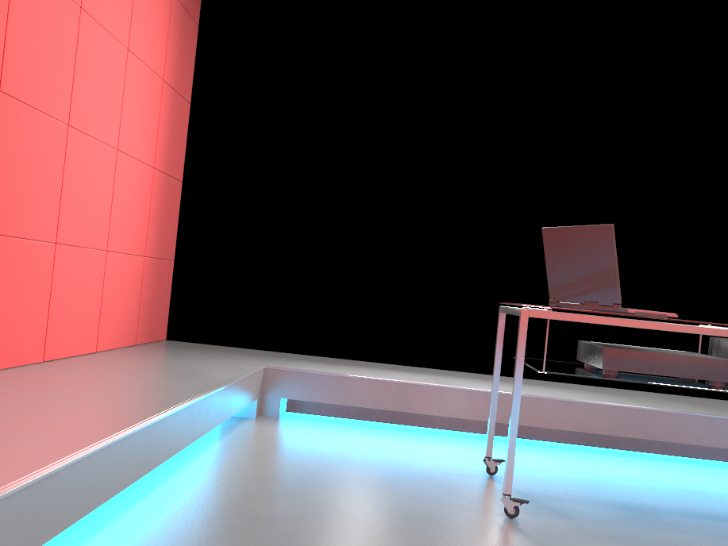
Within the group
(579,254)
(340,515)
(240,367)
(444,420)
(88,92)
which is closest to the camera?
(340,515)

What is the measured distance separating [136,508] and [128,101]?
223 cm

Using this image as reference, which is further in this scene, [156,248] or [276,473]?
[156,248]

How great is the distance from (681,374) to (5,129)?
2.51 metres

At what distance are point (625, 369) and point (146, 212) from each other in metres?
2.66

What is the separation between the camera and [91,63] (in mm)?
3101

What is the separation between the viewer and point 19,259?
2672 mm

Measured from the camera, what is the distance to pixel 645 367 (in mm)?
2400

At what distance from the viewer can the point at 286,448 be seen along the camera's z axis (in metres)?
2.90

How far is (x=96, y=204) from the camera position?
3275 mm

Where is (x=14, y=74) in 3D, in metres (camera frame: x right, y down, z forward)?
(-1.26, -0.71, 2.53)

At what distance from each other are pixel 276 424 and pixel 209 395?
87 cm

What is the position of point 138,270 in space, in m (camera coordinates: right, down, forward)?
(-1.24, -0.02, 3.86)

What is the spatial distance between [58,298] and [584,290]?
2.15 metres

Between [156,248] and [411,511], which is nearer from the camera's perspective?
[411,511]

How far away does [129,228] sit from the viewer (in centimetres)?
369

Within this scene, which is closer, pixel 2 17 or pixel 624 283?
pixel 2 17

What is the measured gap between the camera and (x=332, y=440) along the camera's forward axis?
314cm

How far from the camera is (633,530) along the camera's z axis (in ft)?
7.44

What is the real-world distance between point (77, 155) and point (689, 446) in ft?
10.7

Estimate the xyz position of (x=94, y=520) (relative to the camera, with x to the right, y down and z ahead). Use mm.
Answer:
(-719, 660, 1864)

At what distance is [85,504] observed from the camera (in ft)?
5.25

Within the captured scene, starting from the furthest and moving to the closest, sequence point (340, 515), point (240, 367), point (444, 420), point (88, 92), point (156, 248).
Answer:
point (156, 248) > point (444, 420) > point (240, 367) > point (88, 92) > point (340, 515)
